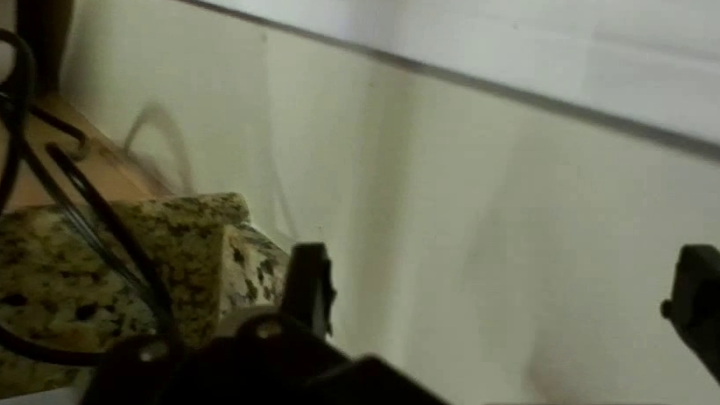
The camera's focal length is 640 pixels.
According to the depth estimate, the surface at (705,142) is 0.197 metres from the camera.
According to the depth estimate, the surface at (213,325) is 0.472 metres from the camera.
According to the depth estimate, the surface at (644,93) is 0.198 metres from the camera.
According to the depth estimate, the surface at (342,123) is 0.353 metres from the camera.
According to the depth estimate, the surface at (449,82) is 0.284 metres from the camera.
